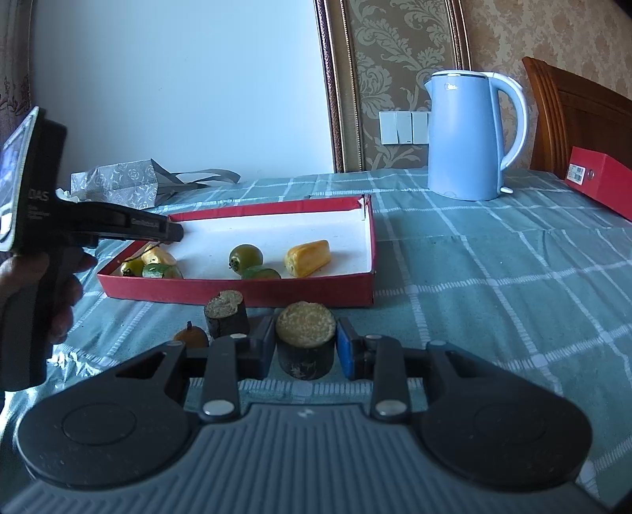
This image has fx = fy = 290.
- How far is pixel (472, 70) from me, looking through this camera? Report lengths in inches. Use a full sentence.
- From the viewpoint of this photo, pixel (472, 70) is 23.5 in away.
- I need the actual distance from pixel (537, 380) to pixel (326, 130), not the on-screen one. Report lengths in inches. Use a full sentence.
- The distance of pixel (537, 380) from pixel (326, 130) is about 29.0 in.
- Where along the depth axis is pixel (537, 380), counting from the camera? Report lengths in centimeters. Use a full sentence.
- The camera is separated from pixel (537, 380) by 14.0 cm.
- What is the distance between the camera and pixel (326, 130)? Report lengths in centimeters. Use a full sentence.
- Pixel (326, 130) lies at roughly 74.2 cm from the camera.
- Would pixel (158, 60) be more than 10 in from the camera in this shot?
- Yes.
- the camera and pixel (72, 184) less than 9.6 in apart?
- No.
